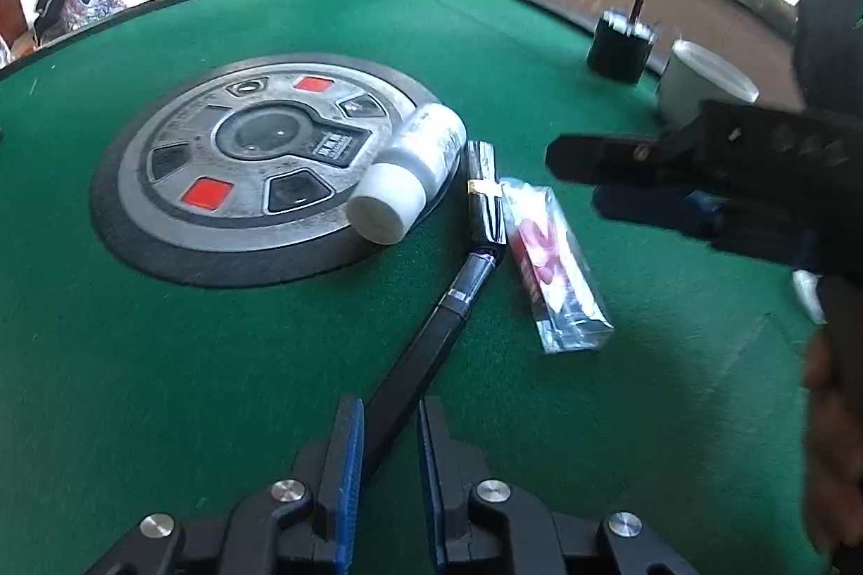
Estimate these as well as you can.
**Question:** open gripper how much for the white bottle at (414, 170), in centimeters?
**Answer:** Approx. 3.4 cm

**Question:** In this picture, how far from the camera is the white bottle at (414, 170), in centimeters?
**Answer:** Approx. 18.3 cm

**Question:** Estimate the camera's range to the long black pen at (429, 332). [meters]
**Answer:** Approx. 0.159 m

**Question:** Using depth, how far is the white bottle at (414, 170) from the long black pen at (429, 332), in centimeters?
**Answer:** Approx. 7.2 cm

